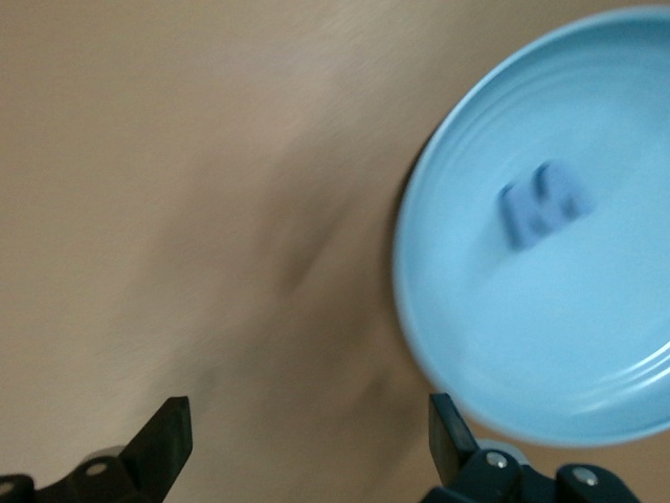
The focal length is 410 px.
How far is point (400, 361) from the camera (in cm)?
21.6
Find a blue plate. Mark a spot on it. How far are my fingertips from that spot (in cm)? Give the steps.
Where the fingertips would meet: pixel (310, 400), depth ≈ 16.4 cm
Blue plate: pixel (545, 335), depth ≈ 21.2 cm
Forward = object depth - fingertip depth = 21.2 - 16.4 = 4.8 cm
Right of the fingertips ≈ 12.1 cm
Down from the fingertips ≈ -1.6 cm
Total distance = √(forward² + right² + down²) = √(4.8² + 12.1² + (-1.6)²) = 13.1 cm
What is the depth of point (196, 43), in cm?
18.0
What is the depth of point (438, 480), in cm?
23.4
